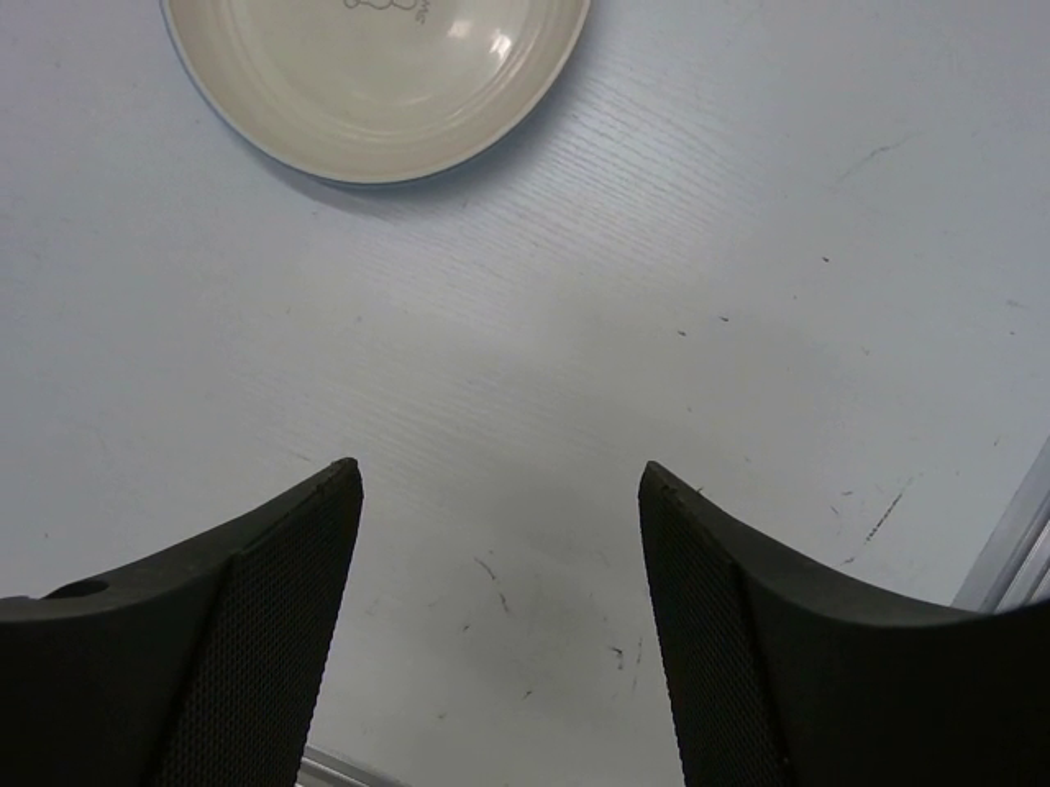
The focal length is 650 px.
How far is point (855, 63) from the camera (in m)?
0.30
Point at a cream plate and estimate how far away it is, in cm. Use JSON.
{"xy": [358, 90], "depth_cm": 31.6}
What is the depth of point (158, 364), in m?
0.34
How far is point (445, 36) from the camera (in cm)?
30.9
